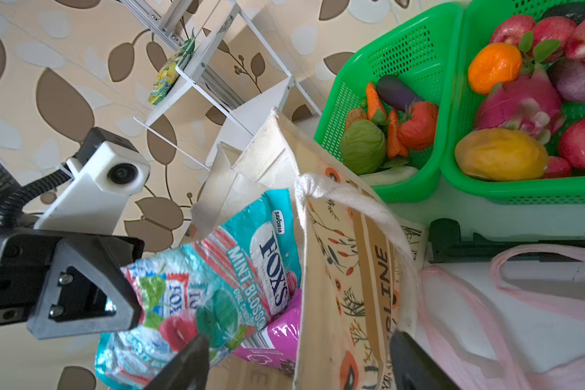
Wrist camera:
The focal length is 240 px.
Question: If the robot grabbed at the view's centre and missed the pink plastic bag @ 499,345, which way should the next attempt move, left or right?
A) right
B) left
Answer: A

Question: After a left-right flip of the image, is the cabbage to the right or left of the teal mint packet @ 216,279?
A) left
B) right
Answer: A

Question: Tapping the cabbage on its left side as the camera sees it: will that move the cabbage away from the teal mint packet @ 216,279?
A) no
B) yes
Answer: B

